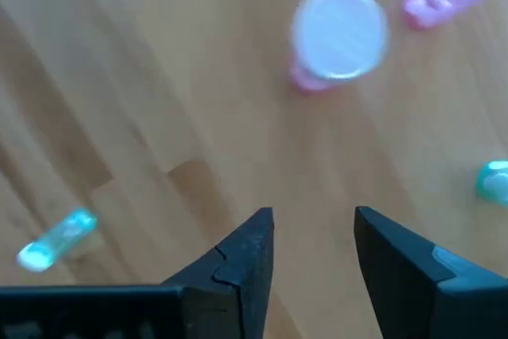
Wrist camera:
Q: I need to know whether the pink white-capped bottle at x=430, y=6 is less than 45 mm from the hand's fingertips. Return a boolean.
A: False
Q: On the wrist camera, does the arm need to shift up or down to be pointed dead at the white cap at x=339, y=30?
A: Up.
Q: Looking at the image, how far left or right of the fingertips is the white cap at x=339, y=30? (Unit: millimetres)
A: 4 mm to the right.
